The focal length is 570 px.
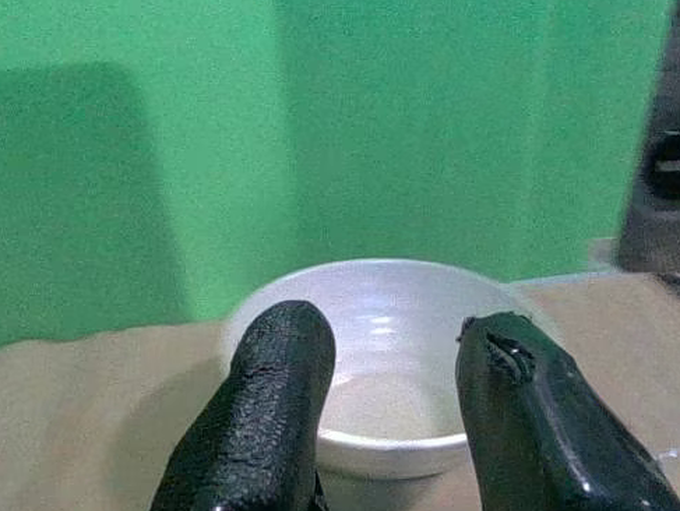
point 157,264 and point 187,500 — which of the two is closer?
point 187,500

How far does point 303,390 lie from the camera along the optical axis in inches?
2.84

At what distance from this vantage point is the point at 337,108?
0.358 meters

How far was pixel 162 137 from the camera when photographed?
0.347 metres

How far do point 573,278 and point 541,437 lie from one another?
410 mm

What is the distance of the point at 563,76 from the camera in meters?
0.375

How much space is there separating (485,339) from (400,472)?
165 millimetres

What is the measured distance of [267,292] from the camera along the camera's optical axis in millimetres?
322

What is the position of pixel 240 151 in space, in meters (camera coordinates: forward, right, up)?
(0.359, -0.061, 0.064)

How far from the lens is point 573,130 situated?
0.392m

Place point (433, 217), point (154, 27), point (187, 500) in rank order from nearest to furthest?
point (187, 500)
point (154, 27)
point (433, 217)

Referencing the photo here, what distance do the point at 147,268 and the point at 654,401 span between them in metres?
0.324

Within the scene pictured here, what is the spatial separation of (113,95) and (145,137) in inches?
1.12

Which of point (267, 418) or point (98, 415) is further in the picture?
point (98, 415)

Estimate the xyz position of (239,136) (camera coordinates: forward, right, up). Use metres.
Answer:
(0.355, -0.061, 0.073)

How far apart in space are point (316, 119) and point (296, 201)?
0.054 m

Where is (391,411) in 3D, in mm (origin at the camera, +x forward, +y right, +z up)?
(300, 28, -83)

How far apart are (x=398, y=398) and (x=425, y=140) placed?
17.0 centimetres

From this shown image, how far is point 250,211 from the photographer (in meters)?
0.374

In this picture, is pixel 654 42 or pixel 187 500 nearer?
pixel 187 500

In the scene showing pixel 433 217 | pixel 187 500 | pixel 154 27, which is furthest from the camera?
pixel 433 217

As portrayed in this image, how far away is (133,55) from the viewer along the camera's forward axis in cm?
32.7

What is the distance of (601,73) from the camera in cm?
37.8
